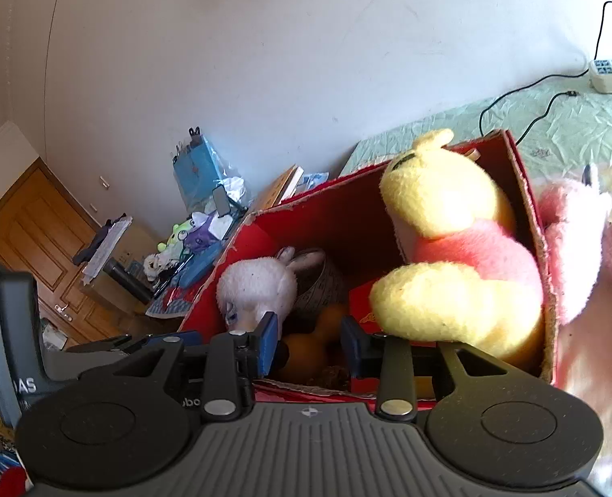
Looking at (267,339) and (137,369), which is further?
(267,339)

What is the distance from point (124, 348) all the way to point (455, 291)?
0.697 ft

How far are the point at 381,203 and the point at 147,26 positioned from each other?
866mm

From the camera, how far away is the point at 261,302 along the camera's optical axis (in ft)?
0.845

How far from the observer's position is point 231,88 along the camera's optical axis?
0.706 metres

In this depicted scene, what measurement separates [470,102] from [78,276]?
2.676 meters

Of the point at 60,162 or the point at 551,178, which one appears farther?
the point at 60,162

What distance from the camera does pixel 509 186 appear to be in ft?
0.596

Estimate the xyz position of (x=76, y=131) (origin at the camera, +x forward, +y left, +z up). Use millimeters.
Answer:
(1151, 1216, 612)

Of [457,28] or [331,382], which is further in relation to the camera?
[457,28]

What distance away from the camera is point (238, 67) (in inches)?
25.52

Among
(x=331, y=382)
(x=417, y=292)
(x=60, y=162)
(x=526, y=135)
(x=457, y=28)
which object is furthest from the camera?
(x=60, y=162)

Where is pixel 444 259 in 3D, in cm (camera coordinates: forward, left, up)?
(12.3, -6.1, -0.5)

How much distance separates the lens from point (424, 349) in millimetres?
91

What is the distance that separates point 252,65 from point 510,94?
0.586 meters

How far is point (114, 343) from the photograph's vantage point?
0.194m

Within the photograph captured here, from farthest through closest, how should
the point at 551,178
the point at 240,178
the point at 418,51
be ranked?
1. the point at 240,178
2. the point at 418,51
3. the point at 551,178

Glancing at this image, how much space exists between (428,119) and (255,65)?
42.5cm

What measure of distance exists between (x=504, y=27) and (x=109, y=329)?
9.352ft

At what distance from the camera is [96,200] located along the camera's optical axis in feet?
5.572

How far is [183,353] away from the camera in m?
0.085

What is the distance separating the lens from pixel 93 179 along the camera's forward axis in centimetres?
147.5

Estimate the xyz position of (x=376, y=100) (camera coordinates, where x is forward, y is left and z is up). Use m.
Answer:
(0.594, -0.155, 0.326)
